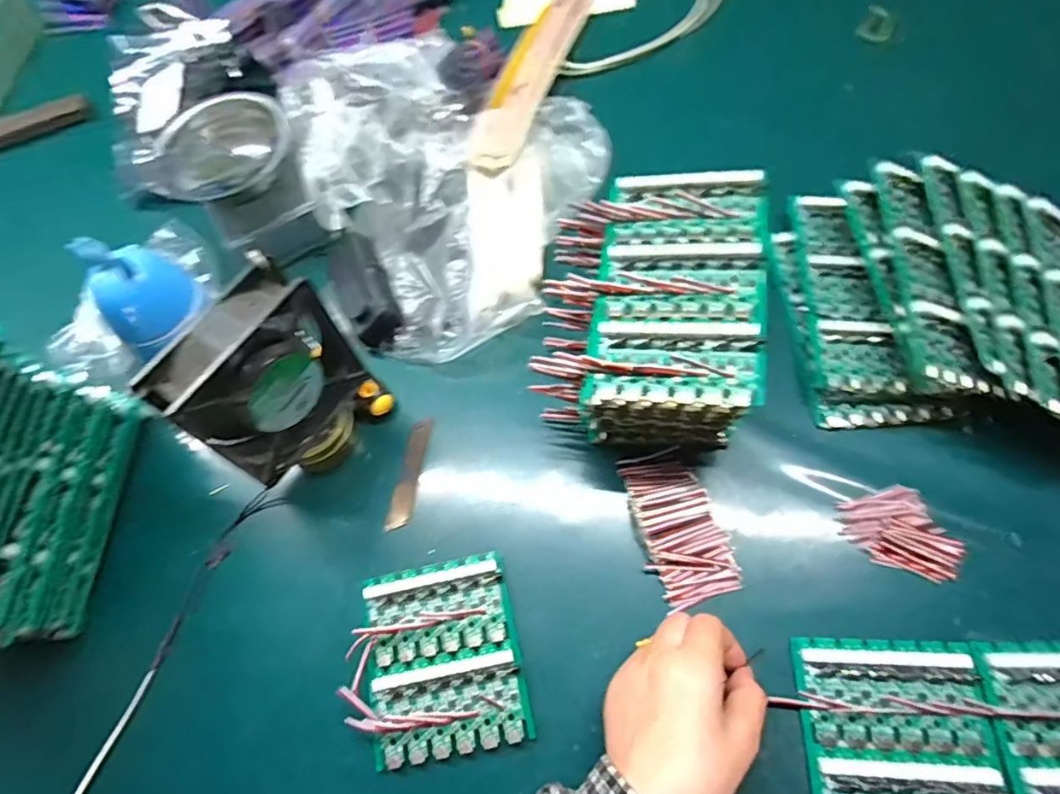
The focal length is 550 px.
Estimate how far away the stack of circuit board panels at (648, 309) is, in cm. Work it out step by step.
Edge pixels: (648, 175), (648, 449)
True size ≈ 20.1 cm
Size in pixels = 449 - 175 = 274 px
Distance = focal length * true size / size in pixels = 550 * 20.1 / 274 = 40.3 cm
